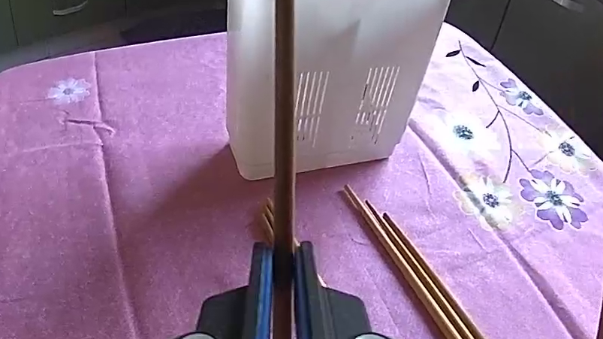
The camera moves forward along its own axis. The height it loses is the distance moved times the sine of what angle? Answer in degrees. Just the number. 45
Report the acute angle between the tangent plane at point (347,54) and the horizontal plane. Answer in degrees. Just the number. 88
